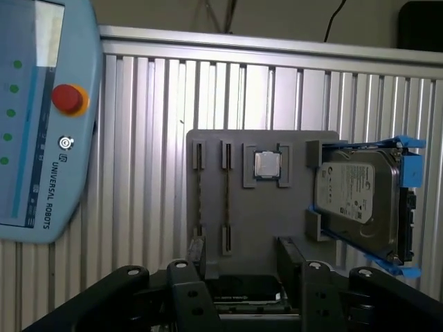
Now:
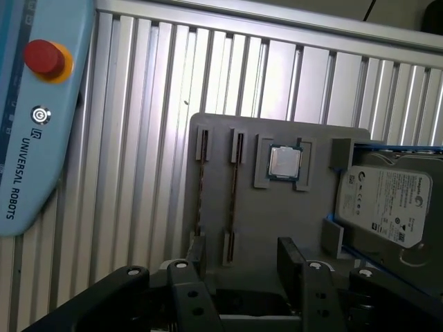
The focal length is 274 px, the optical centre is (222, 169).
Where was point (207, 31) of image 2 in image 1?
[194, 62]
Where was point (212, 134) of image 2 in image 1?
[205, 146]
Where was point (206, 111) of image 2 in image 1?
[199, 127]
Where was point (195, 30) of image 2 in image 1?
[184, 61]
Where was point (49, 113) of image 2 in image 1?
[72, 140]
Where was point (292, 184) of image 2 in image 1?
[276, 182]
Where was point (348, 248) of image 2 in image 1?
[326, 231]
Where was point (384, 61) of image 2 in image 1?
[344, 73]
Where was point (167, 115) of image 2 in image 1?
[167, 133]
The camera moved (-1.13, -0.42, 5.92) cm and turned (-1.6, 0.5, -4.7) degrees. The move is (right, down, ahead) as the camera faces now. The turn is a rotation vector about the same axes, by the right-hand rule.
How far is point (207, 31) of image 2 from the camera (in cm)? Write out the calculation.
In image 1: (194, 62)
Lens distortion: small
Corrected for the turn = (194, 62) rotated by (1.6, -0.5, 4.7) degrees = (201, 51)
Disparity in y = 51 - 31 = 20 px
Pixels from centre = 51 - 169 = -118 px
Depth = (focal length * move down - pixels from centre * move ahead) / disparity = (274 * (-0.42) - (-118) * 5.92) / 20 = (-115.08 - (-698.56)) / 20 = 583.48 / 20 = 29.2 cm
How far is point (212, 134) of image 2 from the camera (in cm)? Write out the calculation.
In image 1: (205, 146)
Lens distortion: small
Corrected for the turn = (205, 146) rotated by (1.6, -0.5, 4.7) degrees = (205, 137)
Disparity in x = 205 - 212 = -7 px, too small to triangulate
Estimated depth ~ 29.0 cm
